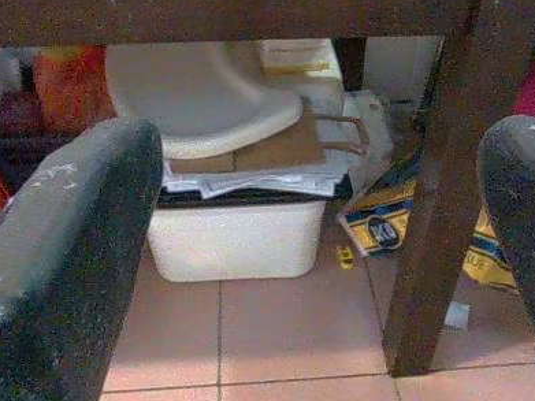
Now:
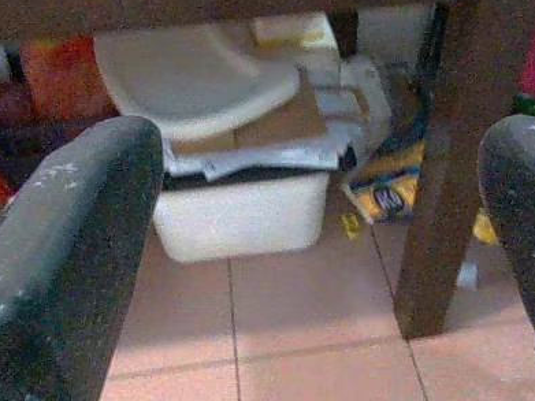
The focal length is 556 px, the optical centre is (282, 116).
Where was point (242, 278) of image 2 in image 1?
[234, 302]
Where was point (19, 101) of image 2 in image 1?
[28, 111]
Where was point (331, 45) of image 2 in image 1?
[336, 77]
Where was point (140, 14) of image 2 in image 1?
[143, 27]
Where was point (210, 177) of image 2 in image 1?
[206, 196]
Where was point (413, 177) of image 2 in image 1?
[409, 211]
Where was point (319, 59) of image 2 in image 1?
[323, 89]
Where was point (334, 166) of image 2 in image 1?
[330, 194]
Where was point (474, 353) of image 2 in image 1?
[461, 394]
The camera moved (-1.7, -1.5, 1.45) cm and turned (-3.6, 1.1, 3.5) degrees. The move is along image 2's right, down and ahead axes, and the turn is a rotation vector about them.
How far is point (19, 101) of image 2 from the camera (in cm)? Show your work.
Same point in image 1: (28, 111)
Lens distortion: small
Without the rotation = (28, 111) rotated by (3.6, -1.1, -3.5) degrees = (14, 92)
Disparity in y = 92 − 101 = -9 px, too small to triangulate
Estimated depth ≈ 101.4 cm
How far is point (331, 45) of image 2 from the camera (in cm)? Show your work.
Same point in image 1: (336, 77)
Lens distortion: small
Without the rotation = (336, 77) rotated by (3.6, -1.1, -3.5) degrees = (322, 39)
Disparity in x = 322 − 331 = -9 px, too small to triangulate
Estimated depth ≈ 107.1 cm
